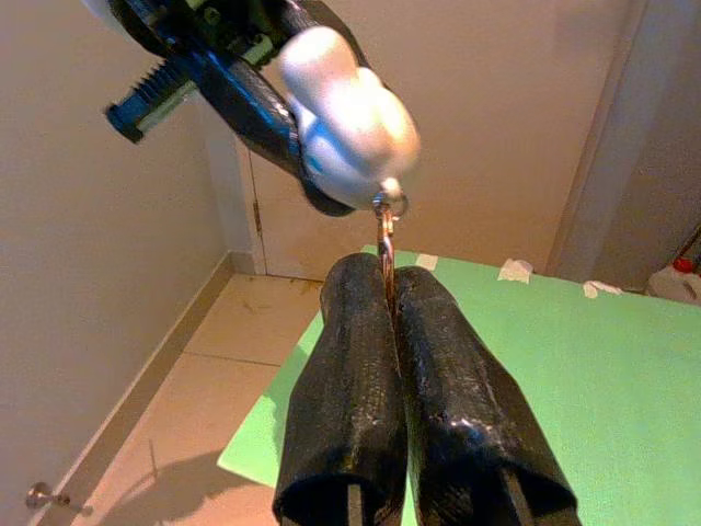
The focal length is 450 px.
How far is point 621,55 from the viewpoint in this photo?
2.762 feet

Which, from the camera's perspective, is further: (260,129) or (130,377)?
(130,377)

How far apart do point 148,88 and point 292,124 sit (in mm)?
74

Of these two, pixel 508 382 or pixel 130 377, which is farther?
pixel 130 377

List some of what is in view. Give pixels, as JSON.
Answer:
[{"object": "small metal ring", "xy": [387, 236]}]

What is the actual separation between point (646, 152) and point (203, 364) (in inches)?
43.19

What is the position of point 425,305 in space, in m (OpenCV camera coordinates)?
(0.013, 0.008, 0.079)

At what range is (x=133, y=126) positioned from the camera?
0.158m

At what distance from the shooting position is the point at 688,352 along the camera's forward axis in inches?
20.46

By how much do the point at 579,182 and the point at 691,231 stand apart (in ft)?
0.876

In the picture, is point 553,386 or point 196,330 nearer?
point 553,386

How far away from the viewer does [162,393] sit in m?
1.012

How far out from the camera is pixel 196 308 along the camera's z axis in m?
1.186

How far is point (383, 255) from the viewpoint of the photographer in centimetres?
9.6

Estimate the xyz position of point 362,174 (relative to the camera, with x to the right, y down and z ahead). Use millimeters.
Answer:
(2, -18, 96)

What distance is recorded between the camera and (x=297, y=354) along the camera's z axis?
49.8 cm

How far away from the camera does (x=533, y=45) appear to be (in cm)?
86.6

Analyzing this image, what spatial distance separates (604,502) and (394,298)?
39.1 centimetres
